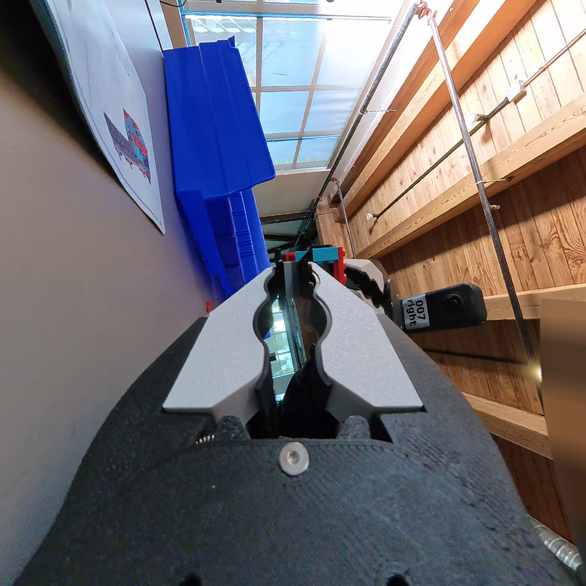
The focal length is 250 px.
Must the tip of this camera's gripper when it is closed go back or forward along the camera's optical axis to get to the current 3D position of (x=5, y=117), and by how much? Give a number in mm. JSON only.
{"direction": "back", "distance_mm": 87}

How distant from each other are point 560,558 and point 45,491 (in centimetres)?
334.2

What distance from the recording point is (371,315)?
94 millimetres

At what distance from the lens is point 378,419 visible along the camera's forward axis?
0.062 meters

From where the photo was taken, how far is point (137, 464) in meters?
0.053

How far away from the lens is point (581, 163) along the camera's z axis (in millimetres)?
1807

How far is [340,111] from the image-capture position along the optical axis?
343.9 centimetres

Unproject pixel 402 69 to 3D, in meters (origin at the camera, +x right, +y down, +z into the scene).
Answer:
(1.282, -2.608, 2.872)

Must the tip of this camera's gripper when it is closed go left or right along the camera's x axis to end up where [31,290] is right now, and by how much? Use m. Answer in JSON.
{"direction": "left", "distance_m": 0.068}

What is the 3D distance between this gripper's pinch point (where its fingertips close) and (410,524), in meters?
0.125

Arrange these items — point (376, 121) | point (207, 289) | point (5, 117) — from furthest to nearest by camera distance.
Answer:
1. point (376, 121)
2. point (207, 289)
3. point (5, 117)

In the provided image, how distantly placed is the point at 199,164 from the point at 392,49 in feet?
10.814

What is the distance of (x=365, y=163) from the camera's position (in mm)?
4335

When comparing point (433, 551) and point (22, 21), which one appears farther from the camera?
point (22, 21)

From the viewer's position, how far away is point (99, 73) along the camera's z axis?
0.118 m

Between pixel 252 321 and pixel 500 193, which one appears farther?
pixel 500 193

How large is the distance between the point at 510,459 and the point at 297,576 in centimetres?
418.1

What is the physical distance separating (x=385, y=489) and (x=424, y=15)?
146.09 inches

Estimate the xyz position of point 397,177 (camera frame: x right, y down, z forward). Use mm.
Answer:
(1612, -1771, 3780)

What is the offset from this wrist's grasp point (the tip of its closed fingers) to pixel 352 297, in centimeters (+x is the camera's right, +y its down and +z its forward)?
(2.5, 1.8, -4.8)

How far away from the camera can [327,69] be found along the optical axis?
2.832 metres

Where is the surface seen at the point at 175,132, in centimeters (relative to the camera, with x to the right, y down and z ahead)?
(-13.3, -18.3, 27.9)

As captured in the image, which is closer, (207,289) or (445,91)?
(207,289)

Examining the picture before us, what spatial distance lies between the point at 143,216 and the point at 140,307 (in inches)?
2.46

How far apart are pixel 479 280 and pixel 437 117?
198.8 centimetres

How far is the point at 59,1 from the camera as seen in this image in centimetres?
7.7

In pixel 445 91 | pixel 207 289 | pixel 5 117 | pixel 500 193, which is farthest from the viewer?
pixel 445 91
